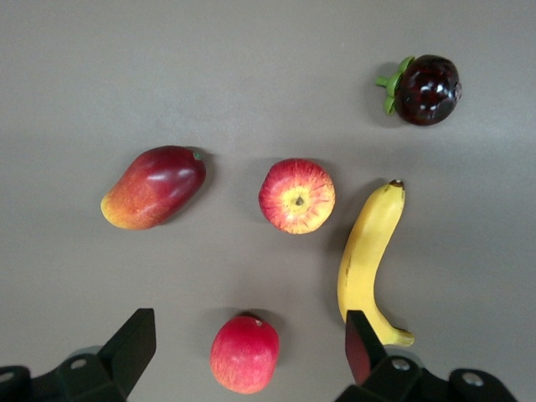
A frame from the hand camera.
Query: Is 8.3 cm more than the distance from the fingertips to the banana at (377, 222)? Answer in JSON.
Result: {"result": false}
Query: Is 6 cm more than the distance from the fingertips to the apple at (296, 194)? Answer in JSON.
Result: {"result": false}
